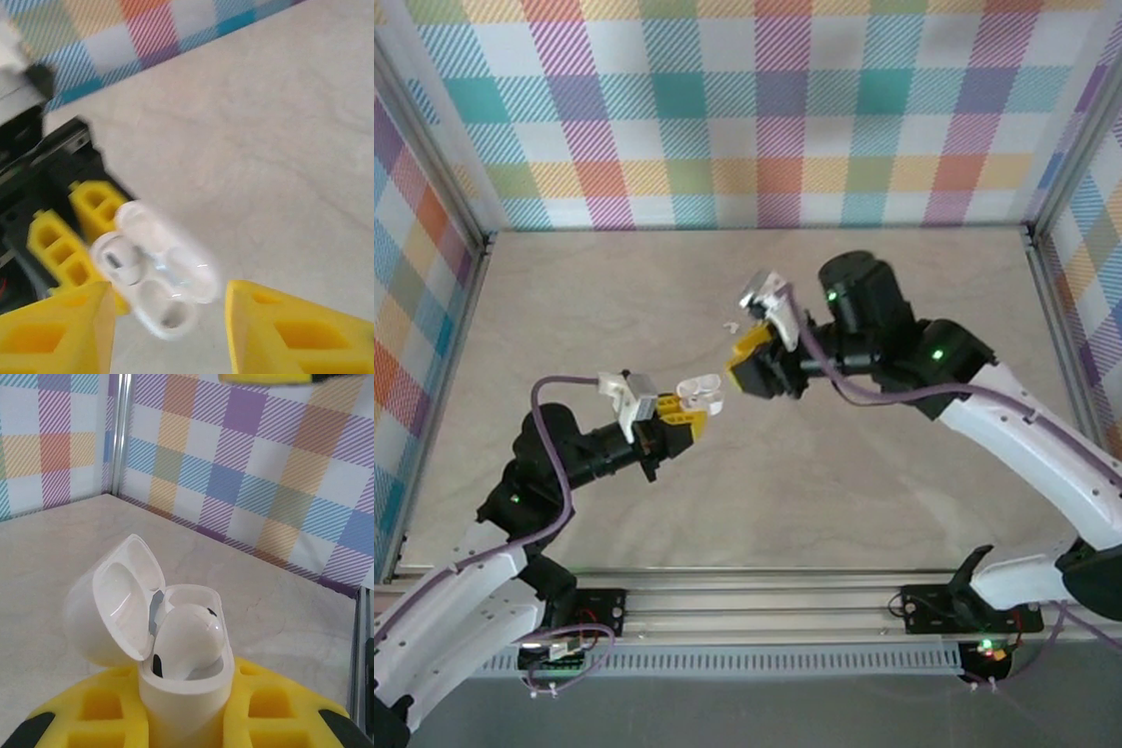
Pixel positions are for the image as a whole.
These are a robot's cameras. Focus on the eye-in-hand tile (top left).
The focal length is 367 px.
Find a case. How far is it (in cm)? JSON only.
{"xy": [163, 273], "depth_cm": 16.9}
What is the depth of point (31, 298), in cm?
45.7
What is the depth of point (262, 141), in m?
0.530
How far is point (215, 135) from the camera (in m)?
0.557
